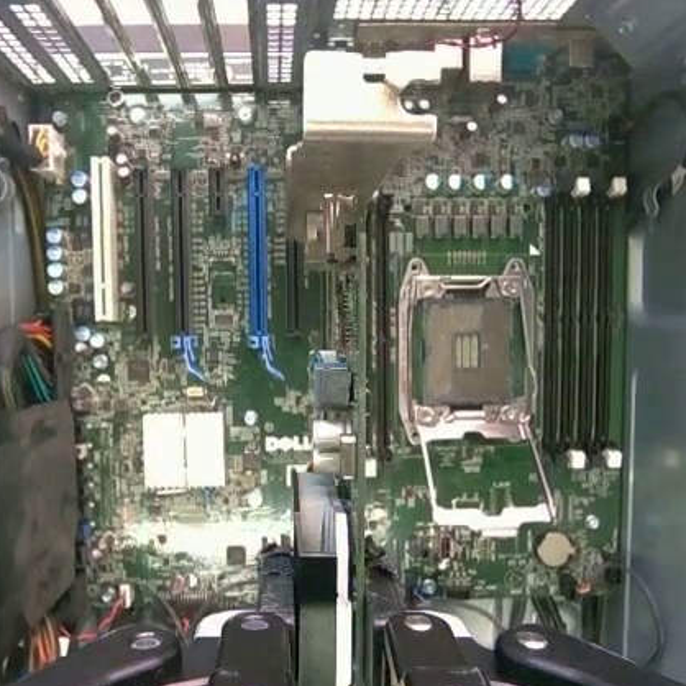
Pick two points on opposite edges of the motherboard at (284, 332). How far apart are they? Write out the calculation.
Real size ~ 30.3 cm
Edges: (75, 340), (623, 320)
Size in the image = sqrt((623 - 75)**2 + (340 - 320)**2) = 548 px
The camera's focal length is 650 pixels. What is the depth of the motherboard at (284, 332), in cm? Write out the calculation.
Distance from the camera = focal length * real size / size in the image = 650 * 30.3 / 548 = 35.9 cm
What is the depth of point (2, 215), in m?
0.32
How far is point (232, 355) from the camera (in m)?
0.36
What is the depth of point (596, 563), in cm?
37.2
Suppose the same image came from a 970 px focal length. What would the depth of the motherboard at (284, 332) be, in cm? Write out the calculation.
Distance from the camera = focal length * real size / size in the image = 970 * 30.3 / 548 = 53.6 cm
